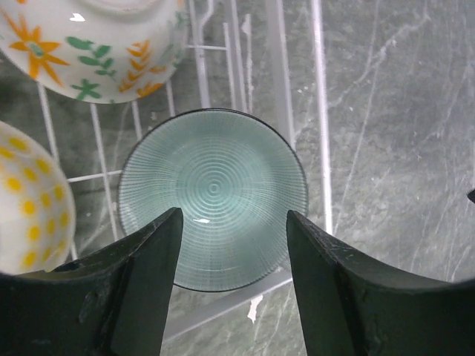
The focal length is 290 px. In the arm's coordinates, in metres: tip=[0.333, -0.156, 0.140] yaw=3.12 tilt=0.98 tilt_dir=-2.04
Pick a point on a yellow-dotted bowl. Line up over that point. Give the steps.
Yellow-dotted bowl: at (30, 201)
Going straight down, the gripper lands at: (190, 205)
Gap right in the picture ≈ -0.091 m
Gap up in the picture ≈ 0.009 m
Picture right, in the arm's axes = (cos(yaw), sin(yaw)) = (cos(3.12), sin(3.12)) = (-1.000, 0.022)
Picture up, in the arm's axes = (-sin(yaw), cos(yaw)) = (-0.022, -1.000)
Move = gap right · picture right + gap up · picture up = -0.091 · (-1.000, 0.022) + 0.009 · (-0.022, -1.000) = (0.091, -0.011) m
Goal = tip + move = (0.333, -0.156) + (0.091, -0.011) = (0.424, -0.167) m
Length of the move = √(0.091² + (-0.011)²) = 0.092 m
Lined up already (within 0.02 m)? 0.092 ≥ 0.02, so no
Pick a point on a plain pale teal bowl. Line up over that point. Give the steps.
Plain pale teal bowl: at (213, 189)
Going straight down, the gripper lands at: (190, 205)
Gap right in the picture ≈ 0.016 m
Gap up in the picture ≈ 0.010 m
Picture right, in the arm's axes = (cos(yaw), sin(yaw)) = (cos(3.12), sin(3.12)) = (-1.000, 0.022)
Picture up, in the arm's axes = (-sin(yaw), cos(yaw)) = (-0.022, -1.000)
Move = gap right · picture right + gap up · picture up = 0.016 · (-1.000, 0.022) + 0.010 · (-0.022, -1.000) = (-0.016, -0.010) m
Goal = tip + move = (0.333, -0.156) + (-0.016, -0.010) = (0.317, -0.166) m
Length of the move = √((-0.016)² + (-0.010)²) = 0.019 m
Lined up already (within 0.02 m)? 0.019 < 0.02, so yes
